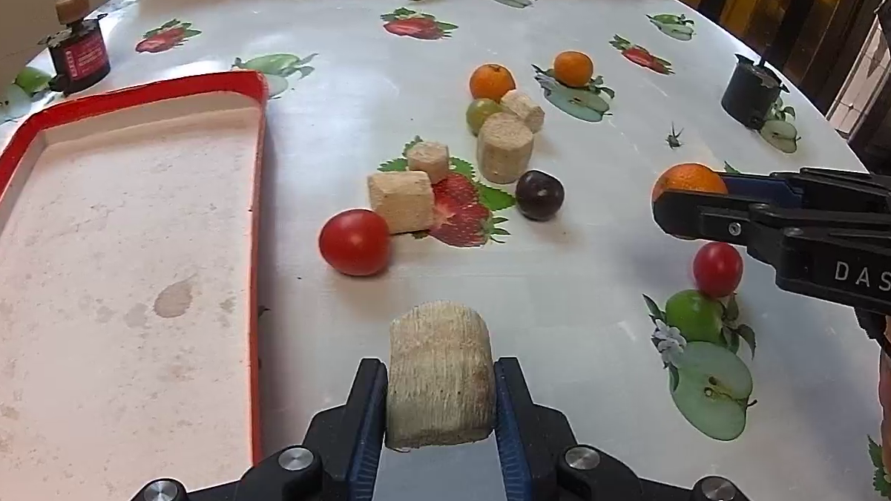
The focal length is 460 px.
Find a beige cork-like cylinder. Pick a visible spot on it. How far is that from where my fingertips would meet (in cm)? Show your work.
Where the fingertips would meet: at (435, 373), depth ≈ 13.1 cm
Beige cork-like cylinder: at (441, 355), depth ≈ 11.0 cm
Ahead = object depth - fingertip depth = 11.0 - 13.1 = -2.1 cm
Right of the fingertips ≈ 0.1 cm
Down from the fingertips ≈ -1.0 cm
Distance = √(ahead² + right² + down²) = √((-2.1)² + 0.1² + (-1.0)²) = 2.3 cm
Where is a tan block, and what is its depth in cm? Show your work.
Location: (400, 197)
Edges: (370, 204), (432, 198)
Apparent size = √((432 - 370)² + (204 - 198)²) = 62 px
True size ≈ 3.1 cm
Distance = focal length × true size / apparent size = 460 × 3.1 / 62 = 23.0 cm
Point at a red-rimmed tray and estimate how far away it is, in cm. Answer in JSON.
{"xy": [87, 351], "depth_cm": 16.8}
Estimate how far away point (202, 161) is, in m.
0.260
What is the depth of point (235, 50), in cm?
36.6
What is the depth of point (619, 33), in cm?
50.8
